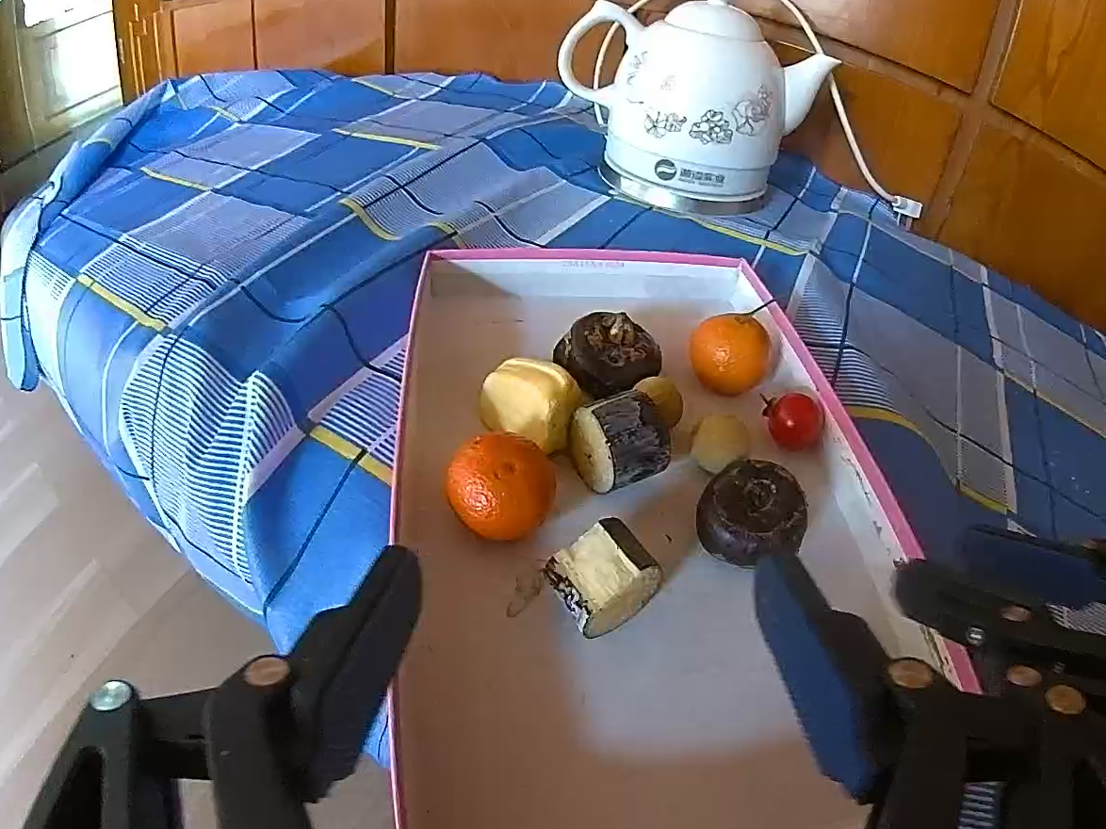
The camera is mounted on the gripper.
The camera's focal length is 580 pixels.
Prompt: Rotate the picture so its right edge becomes the top. Is the red cherry tomato located at (791, 416) now below or above the orange located at (498, 480)?
Response: above

Prompt: If the red cherry tomato located at (791, 416) were slid sideways to the farther side edge of the photo, which edge would it reach, left or right?
Response: left

